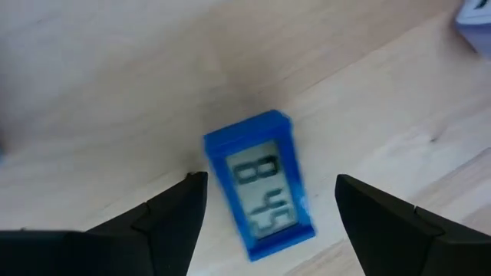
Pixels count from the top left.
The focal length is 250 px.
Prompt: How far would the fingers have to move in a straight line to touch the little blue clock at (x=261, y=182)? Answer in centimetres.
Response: 0.4

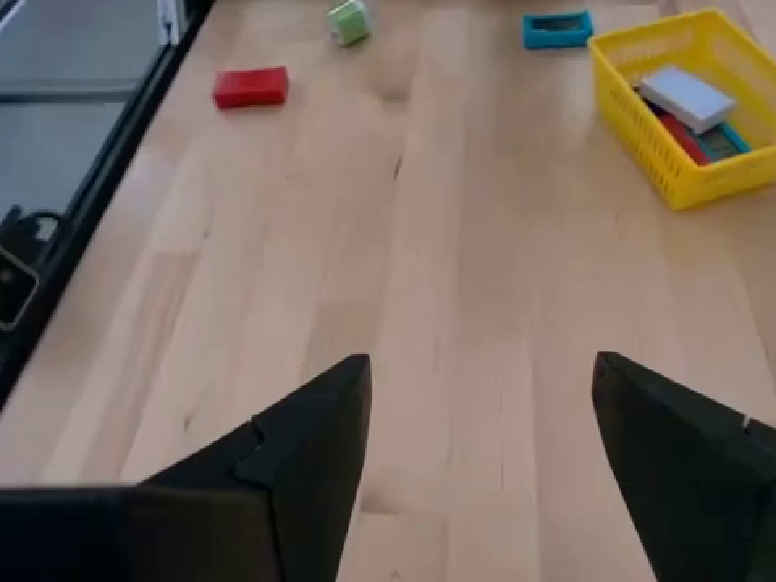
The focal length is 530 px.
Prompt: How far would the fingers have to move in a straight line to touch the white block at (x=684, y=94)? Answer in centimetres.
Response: 37.5

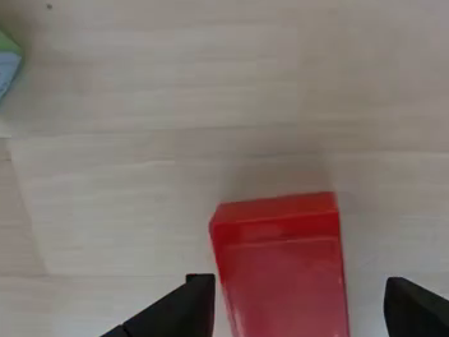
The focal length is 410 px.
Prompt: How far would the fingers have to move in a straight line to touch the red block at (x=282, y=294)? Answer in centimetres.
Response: 0.7

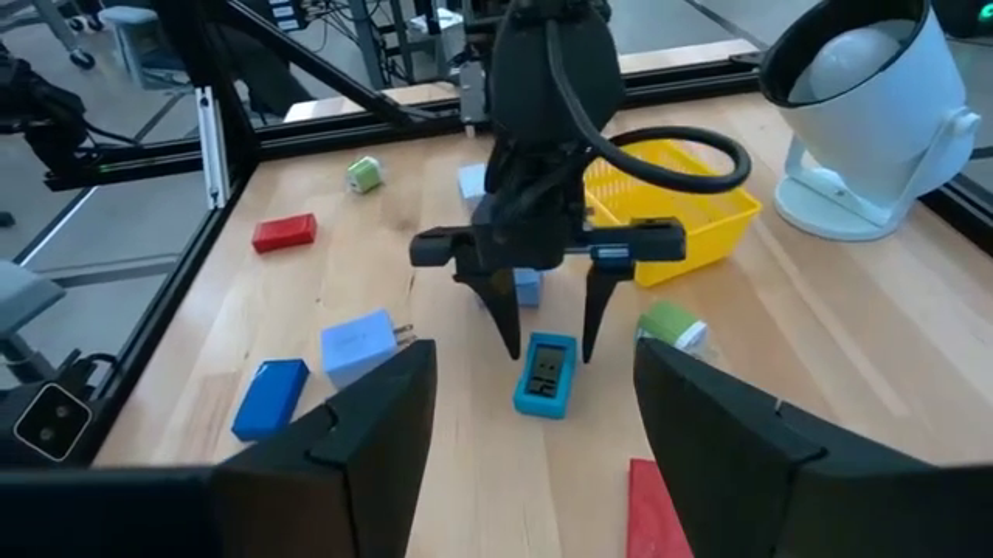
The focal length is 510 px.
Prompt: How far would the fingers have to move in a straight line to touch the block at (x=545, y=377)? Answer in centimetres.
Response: 25.2

